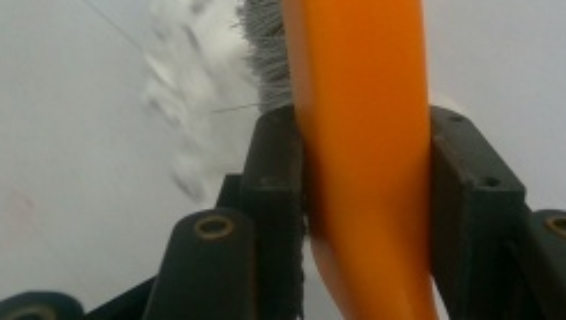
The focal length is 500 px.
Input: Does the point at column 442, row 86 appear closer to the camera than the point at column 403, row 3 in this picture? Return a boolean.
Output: false
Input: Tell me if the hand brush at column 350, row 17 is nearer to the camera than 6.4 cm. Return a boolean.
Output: false
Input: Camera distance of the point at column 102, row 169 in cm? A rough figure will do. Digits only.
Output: 23
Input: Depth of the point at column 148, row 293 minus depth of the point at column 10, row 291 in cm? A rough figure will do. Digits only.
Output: -15
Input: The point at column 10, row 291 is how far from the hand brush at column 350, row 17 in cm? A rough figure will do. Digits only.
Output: 20
